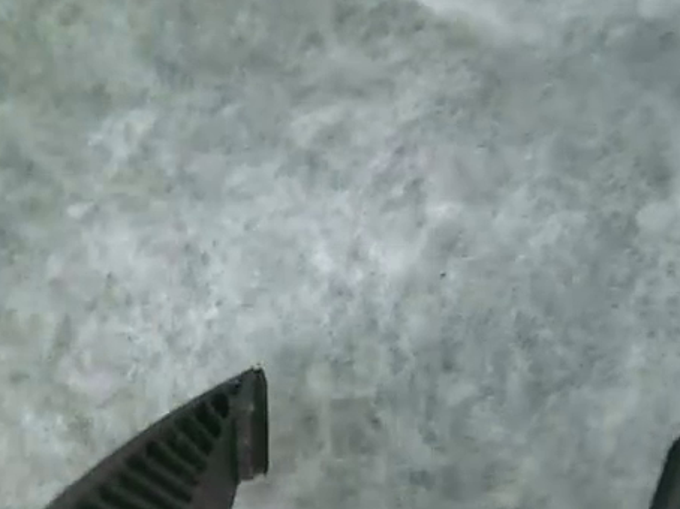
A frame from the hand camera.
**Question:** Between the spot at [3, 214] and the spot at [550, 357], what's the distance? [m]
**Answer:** Roughly 0.108 m.

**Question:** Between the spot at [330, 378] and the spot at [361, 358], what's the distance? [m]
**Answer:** Roughly 0.007 m.

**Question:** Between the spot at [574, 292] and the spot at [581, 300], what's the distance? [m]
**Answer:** Roughly 0.002 m.

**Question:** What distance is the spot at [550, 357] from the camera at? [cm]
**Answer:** It's 13.8 cm away.

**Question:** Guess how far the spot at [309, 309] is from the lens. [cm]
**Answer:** The depth is 13.0 cm.

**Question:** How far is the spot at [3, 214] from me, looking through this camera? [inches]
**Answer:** It's 4.7 in away.

